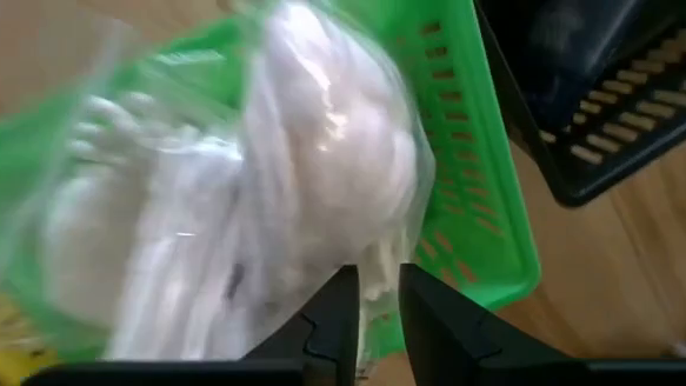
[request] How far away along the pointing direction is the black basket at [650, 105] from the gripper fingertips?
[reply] 0.044 meters
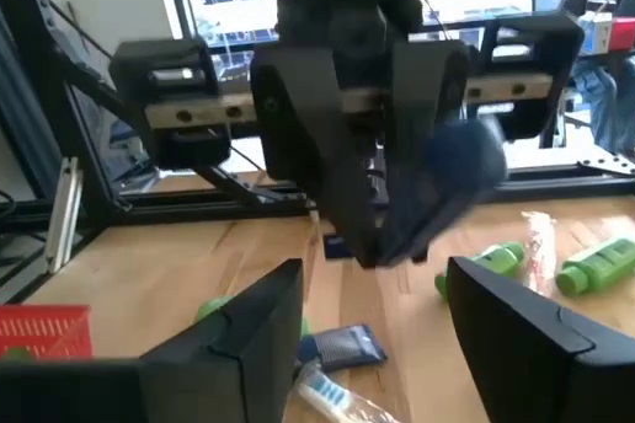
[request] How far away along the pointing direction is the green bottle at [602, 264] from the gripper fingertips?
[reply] 0.219 meters
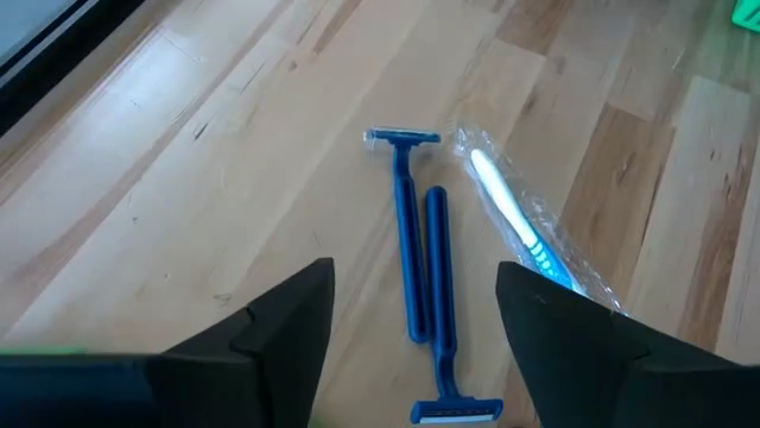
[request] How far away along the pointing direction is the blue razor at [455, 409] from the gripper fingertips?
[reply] 0.033 meters
